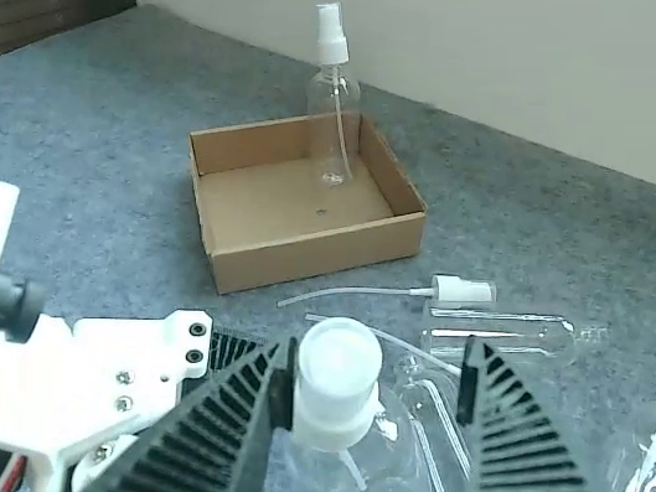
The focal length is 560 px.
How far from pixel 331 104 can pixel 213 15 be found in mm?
361

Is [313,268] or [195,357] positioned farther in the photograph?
[313,268]

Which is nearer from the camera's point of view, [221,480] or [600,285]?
[221,480]

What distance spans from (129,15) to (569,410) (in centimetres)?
71.1

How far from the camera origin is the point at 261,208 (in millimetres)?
464

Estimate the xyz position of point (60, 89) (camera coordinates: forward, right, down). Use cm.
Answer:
(60.8, -28.6, -16.7)

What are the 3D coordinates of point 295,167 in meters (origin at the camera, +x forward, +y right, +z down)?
(0.503, -0.029, -0.070)

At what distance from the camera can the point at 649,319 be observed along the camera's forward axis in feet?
1.246

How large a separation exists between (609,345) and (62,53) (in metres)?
0.653

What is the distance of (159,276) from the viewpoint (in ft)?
1.352

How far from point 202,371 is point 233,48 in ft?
1.856

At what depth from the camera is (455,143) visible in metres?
0.532

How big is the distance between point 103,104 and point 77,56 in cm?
12.6

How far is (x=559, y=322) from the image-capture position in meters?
0.378

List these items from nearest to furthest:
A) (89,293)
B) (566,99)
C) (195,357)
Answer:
(195,357)
(89,293)
(566,99)

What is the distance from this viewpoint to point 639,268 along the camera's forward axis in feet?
1.358

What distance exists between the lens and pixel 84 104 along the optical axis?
58.6 centimetres

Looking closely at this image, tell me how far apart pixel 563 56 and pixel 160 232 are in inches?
14.49

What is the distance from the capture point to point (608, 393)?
339 millimetres

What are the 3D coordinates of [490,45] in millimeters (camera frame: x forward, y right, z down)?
(510, 149, -184)

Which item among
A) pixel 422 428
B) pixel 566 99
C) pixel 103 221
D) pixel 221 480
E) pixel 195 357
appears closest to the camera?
pixel 221 480

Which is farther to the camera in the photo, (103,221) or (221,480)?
(103,221)

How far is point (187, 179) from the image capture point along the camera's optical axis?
1.629 feet
